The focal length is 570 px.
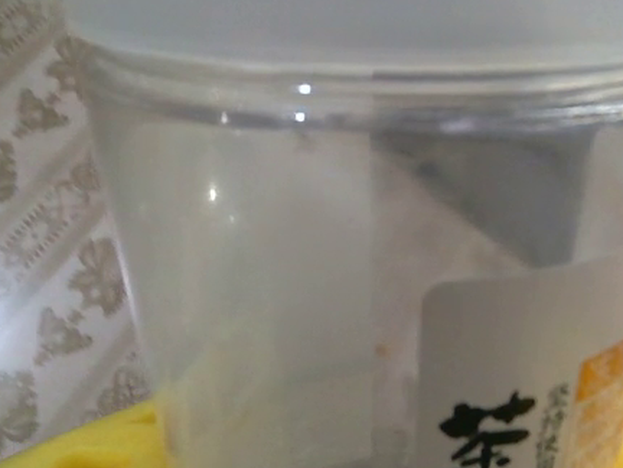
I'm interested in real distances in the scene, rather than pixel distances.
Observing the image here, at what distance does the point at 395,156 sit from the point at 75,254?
1.676ft

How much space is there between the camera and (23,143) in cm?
52.1

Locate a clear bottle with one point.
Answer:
(385, 288)

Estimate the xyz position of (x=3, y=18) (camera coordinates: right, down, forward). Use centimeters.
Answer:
(-28.4, -20.0, 54.0)

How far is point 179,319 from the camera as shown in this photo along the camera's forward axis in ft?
0.187

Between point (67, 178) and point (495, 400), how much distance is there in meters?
0.531

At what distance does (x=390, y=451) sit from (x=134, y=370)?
482 millimetres

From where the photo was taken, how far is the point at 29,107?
0.528 metres

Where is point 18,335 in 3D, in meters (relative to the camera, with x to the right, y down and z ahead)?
(-0.238, 0.082, 0.492)

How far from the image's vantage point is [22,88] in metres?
0.530

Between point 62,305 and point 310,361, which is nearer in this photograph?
point 310,361

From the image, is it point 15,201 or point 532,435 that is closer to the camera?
point 532,435

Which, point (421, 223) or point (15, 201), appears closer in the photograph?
point (421, 223)

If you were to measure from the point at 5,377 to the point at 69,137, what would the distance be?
207 mm

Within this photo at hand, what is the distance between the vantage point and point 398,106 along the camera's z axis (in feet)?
0.139

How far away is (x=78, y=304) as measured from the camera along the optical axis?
0.502m

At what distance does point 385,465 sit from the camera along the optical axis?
0.165ft

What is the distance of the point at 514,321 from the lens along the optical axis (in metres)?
0.044
